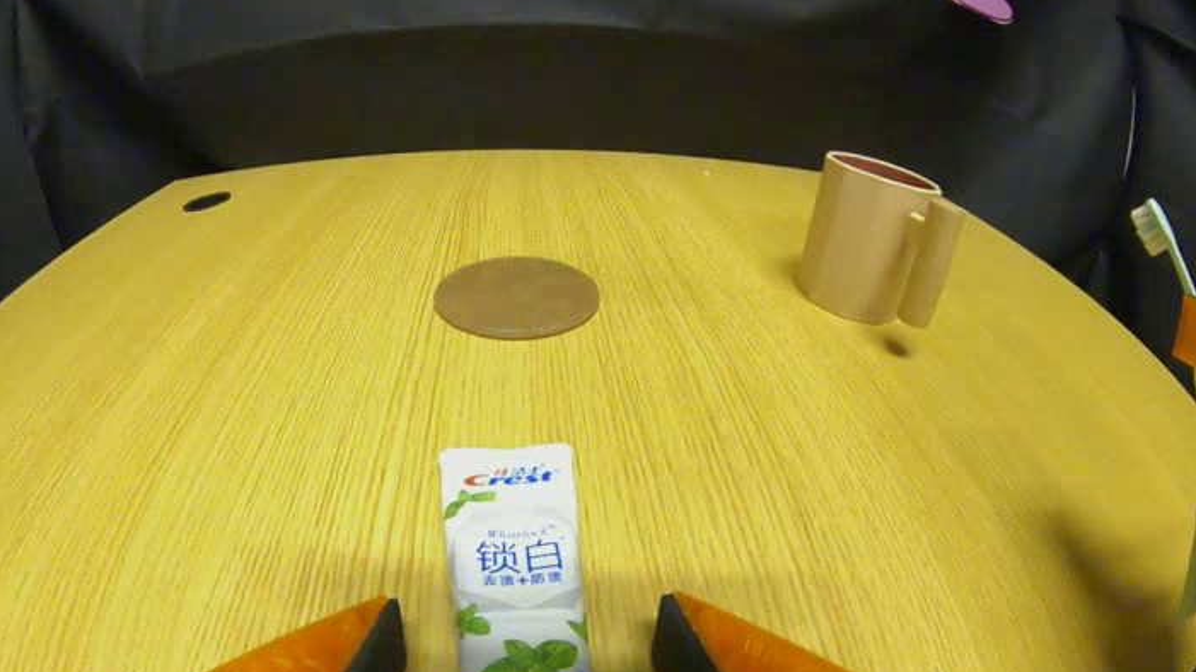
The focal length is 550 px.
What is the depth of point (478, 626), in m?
0.137
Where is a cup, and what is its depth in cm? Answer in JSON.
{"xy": [864, 261], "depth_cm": 25.2}
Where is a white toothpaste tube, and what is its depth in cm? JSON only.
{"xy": [526, 637], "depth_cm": 13.5}
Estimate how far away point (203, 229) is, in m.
0.389
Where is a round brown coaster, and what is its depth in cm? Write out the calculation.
Position in the image: (516, 297)
Edge pixels: (434, 298), (599, 298)
Apparent size = 599 - 434 = 165 px
Actual size: about 8.9 cm
Distance from the camera = focal length * actual size / apparent size = 550 * 8.9 / 165 = 29.7 cm
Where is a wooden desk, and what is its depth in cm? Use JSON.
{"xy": [133, 415], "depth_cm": 20.7}
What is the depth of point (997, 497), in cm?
17.1
